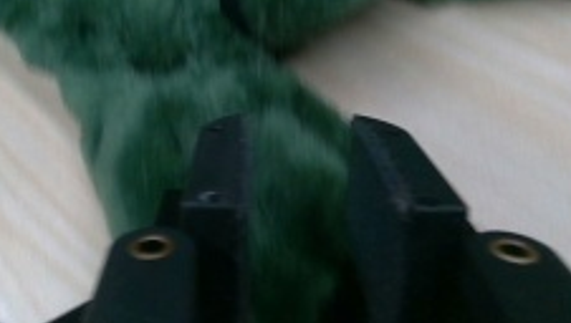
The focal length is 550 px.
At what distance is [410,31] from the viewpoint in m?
0.17

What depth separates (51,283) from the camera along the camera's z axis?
13.5 centimetres

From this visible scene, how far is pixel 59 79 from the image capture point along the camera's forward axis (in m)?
0.15

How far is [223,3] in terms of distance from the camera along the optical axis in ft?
0.48

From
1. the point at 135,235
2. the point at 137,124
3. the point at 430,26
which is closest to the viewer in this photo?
the point at 135,235

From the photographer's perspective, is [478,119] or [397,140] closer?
[397,140]

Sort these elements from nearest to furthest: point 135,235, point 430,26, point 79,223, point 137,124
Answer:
point 135,235 < point 137,124 < point 79,223 < point 430,26

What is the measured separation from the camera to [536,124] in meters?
0.15

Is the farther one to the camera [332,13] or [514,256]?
[332,13]

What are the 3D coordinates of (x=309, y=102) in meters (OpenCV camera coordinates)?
(0.005, -0.014, 0.125)

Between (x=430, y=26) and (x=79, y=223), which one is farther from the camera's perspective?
(x=430, y=26)

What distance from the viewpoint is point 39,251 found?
0.14 metres

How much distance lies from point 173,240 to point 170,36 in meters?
0.09

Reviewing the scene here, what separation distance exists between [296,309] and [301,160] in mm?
28

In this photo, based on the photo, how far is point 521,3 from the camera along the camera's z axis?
17.3cm

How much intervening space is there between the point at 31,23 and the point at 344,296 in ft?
0.39

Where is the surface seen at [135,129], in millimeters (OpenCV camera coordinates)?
(-33, -7, 119)

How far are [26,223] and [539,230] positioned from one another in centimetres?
13.1

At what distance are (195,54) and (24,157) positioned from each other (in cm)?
5.8

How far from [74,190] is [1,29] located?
0.06 meters

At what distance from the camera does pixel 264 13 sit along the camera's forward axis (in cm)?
14.1

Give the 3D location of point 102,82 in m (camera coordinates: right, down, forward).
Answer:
(-0.048, -0.021, 0.140)

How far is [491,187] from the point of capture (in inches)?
5.75
